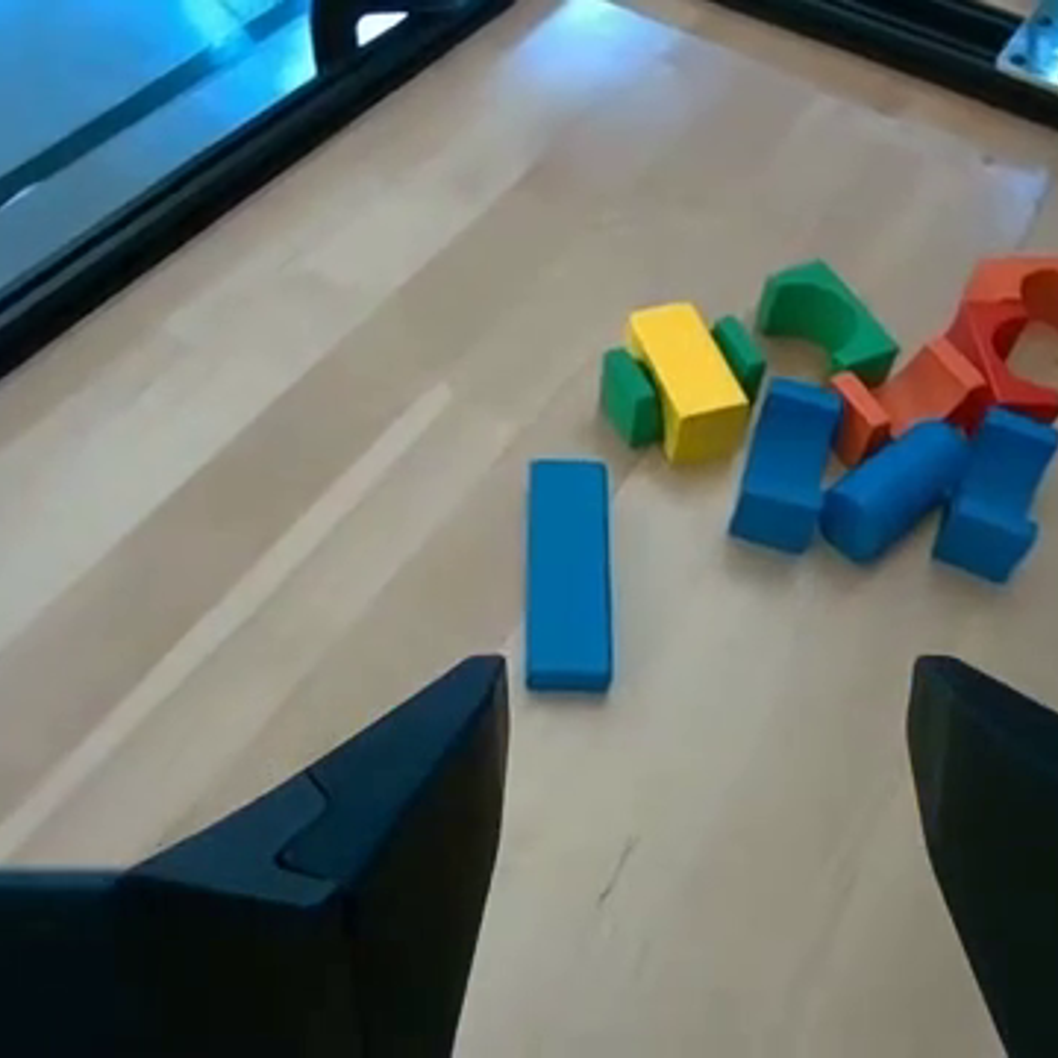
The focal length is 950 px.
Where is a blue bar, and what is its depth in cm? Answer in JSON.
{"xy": [568, 574], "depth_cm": 33.8}
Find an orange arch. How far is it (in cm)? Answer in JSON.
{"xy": [1035, 310], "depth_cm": 44.9}
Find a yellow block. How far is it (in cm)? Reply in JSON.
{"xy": [680, 383], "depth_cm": 37.4}
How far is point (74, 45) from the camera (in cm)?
214.5
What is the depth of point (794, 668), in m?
0.341
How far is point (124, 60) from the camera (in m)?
2.128
